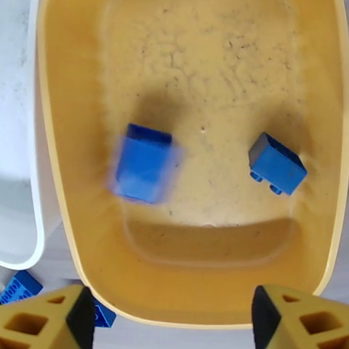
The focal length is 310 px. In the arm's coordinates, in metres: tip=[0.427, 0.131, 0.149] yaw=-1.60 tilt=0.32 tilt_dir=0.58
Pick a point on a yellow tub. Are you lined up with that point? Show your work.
Yellow tub: pixel (209, 49)
Spot straight below the gripper: (215, 178)
Error right in the image ≈ -0.004 m
Error up in the image ≈ 0.089 m
Image right, in the arm's axes = (cos(yaw), sin(yaw)) = (cos(-1.60), sin(-1.60)) = (-0.029, -1.000)
Image up, in the arm's axes = (-sin(yaw), cos(yaw)) = (1.000, -0.029)
Move = error right · image right + error up · image up = -0.004 · (-0.029, -1.000) + 0.089 · (1.000, -0.029) = (0.089, 0.001) m
New position = tip + move = (0.427, 0.131) + (0.089, 0.001) = (0.516, 0.132) m
Distance to move = √(0.089² + 0.001²) = 0.089 m
Lined up (within 0.02 m)? 0.089 ≥ 0.02, so no
